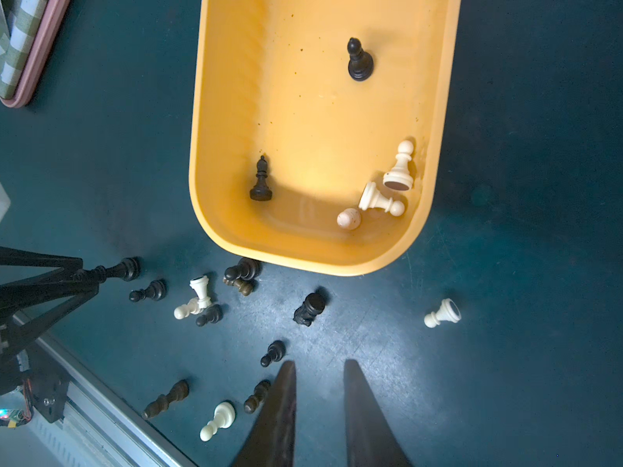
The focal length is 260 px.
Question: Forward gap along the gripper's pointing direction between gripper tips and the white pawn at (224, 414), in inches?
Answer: 3.7

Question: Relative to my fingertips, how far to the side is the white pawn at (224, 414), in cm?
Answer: 8.6 to the left

